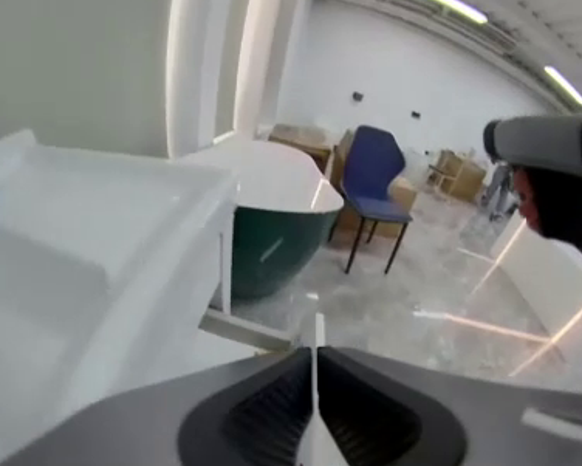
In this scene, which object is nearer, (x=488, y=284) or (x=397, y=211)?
(x=397, y=211)

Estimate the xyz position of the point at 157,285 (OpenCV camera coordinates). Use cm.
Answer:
(-9.9, 3.8, 15.8)

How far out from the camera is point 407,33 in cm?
278.5

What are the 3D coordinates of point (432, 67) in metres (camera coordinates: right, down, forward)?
(2.277, -2.754, 3.001)

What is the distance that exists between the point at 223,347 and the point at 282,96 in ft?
9.806

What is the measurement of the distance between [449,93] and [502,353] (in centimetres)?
405.3

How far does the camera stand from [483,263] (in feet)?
6.188

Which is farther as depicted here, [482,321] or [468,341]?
[482,321]

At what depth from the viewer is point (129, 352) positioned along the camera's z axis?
0.117 metres

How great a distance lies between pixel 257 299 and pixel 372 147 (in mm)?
1148

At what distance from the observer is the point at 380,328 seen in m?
1.130

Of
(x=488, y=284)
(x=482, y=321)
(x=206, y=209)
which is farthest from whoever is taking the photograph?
(x=488, y=284)

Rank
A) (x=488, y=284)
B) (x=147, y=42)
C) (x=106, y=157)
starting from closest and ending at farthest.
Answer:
(x=106, y=157) < (x=147, y=42) < (x=488, y=284)

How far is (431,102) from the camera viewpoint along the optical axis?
3.311m

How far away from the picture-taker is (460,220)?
105.62 inches

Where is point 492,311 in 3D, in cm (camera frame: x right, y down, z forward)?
(150.2, 59.0, 134.6)

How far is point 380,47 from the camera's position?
298.4 cm

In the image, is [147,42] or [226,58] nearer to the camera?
[147,42]

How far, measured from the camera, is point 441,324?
1.201 metres

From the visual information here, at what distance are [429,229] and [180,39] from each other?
2553 mm

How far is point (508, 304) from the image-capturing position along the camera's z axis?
4.734ft

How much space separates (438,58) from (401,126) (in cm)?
133.4

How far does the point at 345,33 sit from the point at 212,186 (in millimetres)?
4118
